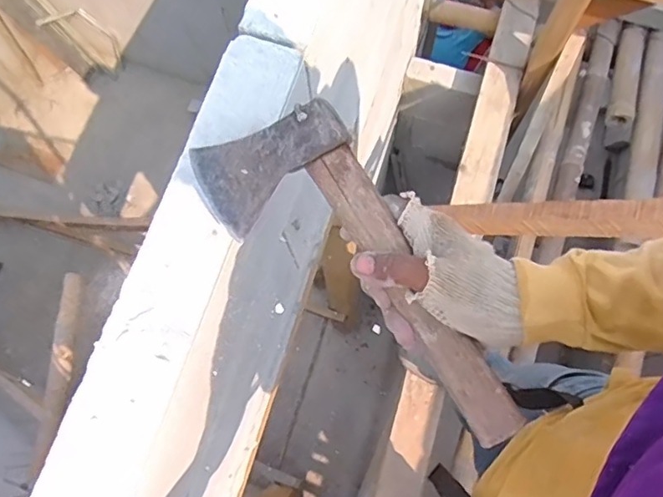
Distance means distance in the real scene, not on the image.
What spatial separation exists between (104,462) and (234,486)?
1.428 feet

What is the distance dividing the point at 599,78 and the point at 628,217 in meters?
0.90

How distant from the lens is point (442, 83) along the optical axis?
5.297 feet

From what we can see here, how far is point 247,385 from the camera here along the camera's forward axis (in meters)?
0.78

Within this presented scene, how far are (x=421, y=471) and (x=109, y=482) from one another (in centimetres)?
91.7

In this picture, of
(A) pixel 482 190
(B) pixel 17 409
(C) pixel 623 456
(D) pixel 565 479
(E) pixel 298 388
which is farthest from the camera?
(E) pixel 298 388

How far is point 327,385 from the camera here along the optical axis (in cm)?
268.8

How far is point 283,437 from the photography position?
2.57 meters

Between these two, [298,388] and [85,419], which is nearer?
[85,419]

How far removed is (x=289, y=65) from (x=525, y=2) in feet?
4.20

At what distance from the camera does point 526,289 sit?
1.238 feet

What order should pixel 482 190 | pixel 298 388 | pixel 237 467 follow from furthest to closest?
pixel 298 388, pixel 482 190, pixel 237 467

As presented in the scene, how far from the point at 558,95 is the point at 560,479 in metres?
1.25

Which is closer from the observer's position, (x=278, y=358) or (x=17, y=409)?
(x=278, y=358)

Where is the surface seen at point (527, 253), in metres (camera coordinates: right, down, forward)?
(0.475, 0.012, 1.354)

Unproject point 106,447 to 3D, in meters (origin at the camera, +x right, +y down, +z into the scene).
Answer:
(-0.177, 0.156, 0.441)

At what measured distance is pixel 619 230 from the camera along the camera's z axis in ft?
2.65

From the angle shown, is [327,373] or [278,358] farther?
[327,373]

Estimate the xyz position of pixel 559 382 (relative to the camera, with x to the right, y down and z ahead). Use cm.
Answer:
(25.0, 14.7, 61.2)

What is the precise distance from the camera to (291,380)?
262.4 cm

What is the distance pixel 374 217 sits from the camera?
0.41 meters

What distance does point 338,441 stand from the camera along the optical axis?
8.730 ft

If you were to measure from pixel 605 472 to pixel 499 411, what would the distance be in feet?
0.32
